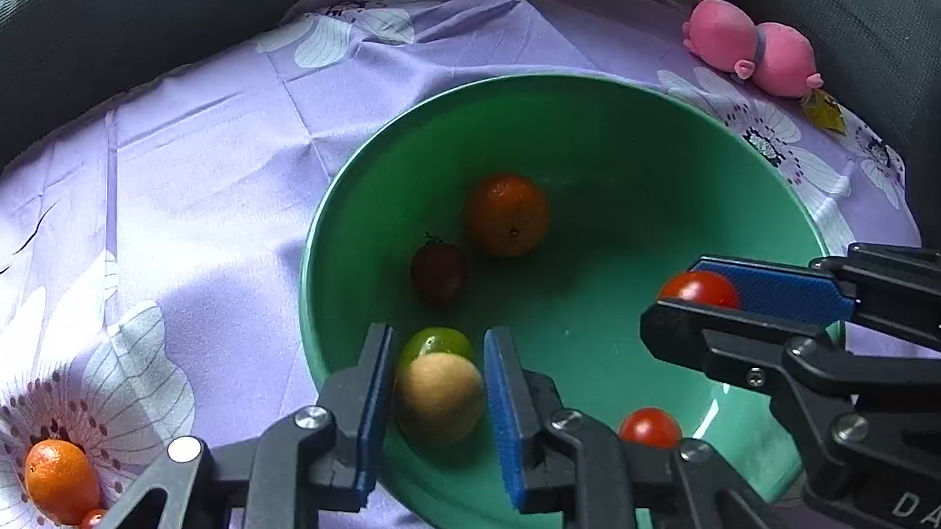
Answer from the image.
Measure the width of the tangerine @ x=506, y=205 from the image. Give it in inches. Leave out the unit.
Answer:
1.6
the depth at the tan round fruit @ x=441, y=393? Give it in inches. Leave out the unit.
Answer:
4.0
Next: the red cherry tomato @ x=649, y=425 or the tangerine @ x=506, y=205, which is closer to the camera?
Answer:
red cherry tomato
